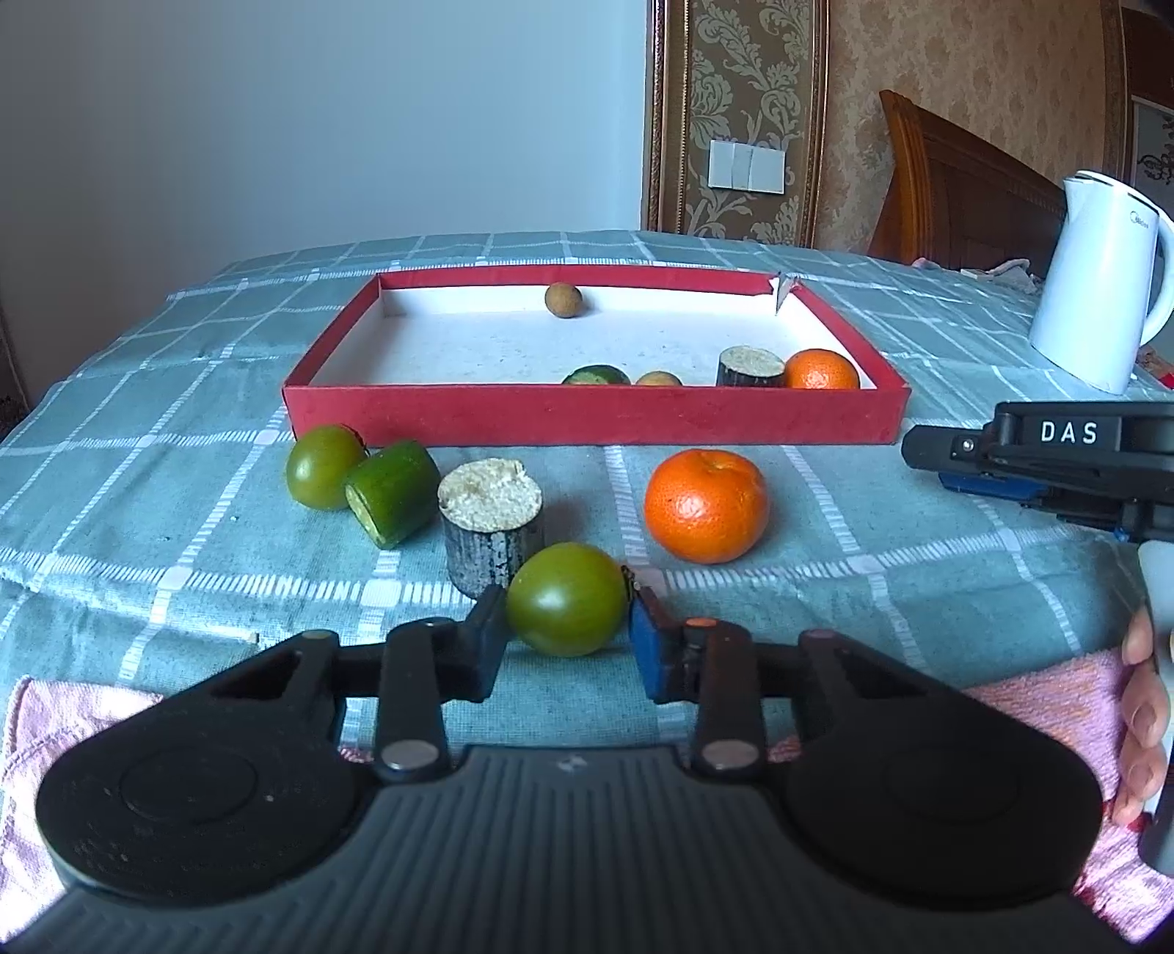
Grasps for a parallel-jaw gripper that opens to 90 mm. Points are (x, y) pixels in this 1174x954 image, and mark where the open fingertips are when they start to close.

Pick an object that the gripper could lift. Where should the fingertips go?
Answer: [[645, 466], [778, 598]]

